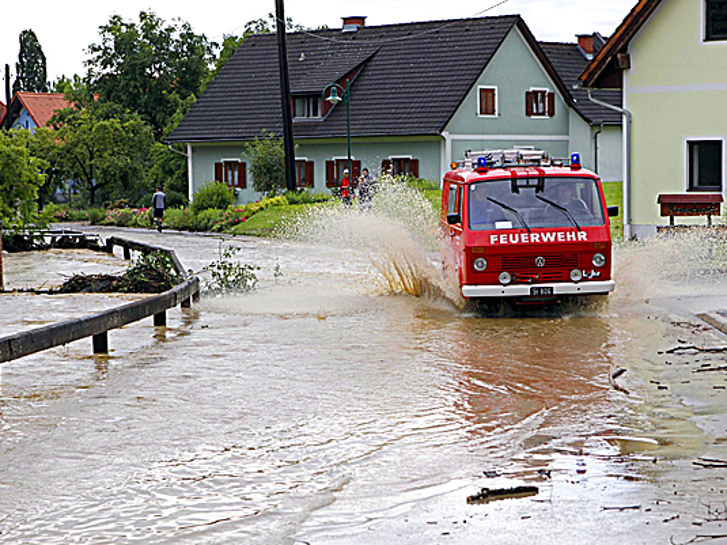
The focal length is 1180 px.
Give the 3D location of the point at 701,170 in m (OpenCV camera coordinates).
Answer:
(8.04, -2.42, 27.84)

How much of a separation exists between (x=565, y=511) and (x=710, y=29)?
2318 centimetres

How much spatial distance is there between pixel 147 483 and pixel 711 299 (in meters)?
11.4

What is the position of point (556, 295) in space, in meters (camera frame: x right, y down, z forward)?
(2.48, 0.30, 15.12)

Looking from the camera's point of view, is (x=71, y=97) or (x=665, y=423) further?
(x=71, y=97)

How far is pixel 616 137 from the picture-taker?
184 feet

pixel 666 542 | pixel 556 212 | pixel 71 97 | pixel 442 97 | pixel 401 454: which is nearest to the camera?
pixel 666 542

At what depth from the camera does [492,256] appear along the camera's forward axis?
15.0 metres

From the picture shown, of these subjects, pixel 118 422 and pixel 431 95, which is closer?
pixel 118 422

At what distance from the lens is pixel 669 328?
45.9ft

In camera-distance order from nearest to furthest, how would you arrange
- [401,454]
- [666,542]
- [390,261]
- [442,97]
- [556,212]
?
[666,542] < [401,454] < [556,212] < [390,261] < [442,97]

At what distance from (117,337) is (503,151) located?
604cm

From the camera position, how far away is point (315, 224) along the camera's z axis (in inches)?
792

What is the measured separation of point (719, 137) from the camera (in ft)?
89.2

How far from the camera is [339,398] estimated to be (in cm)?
995

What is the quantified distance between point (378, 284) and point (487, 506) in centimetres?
1327

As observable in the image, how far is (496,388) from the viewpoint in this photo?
412 inches

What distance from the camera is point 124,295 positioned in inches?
805

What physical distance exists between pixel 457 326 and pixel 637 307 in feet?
9.78

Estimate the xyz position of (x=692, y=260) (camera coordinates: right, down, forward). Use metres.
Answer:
(6.10, -0.23, 21.76)

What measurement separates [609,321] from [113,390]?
684 centimetres

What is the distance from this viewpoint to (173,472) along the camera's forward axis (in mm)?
7514
